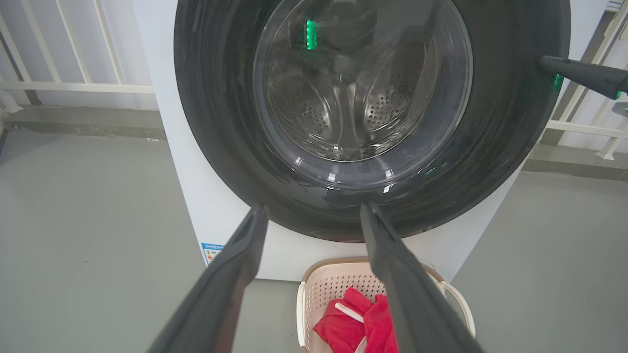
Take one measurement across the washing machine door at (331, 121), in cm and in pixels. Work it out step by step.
Physical size: about 46.4 cm
Edge pixels: (188, 121), (547, 121)
Size in the image = 547 - 188 = 359 px
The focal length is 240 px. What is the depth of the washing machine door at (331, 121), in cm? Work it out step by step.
Distance from the camera = focal length * physical size / size in the image = 240 * 46.4 / 359 = 31.0 cm
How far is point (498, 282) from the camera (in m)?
0.604
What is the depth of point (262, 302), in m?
0.535
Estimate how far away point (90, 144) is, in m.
1.094
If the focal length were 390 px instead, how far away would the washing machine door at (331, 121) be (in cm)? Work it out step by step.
Distance from the camera = focal length * physical size / size in the image = 390 * 46.4 / 359 = 50.4 cm
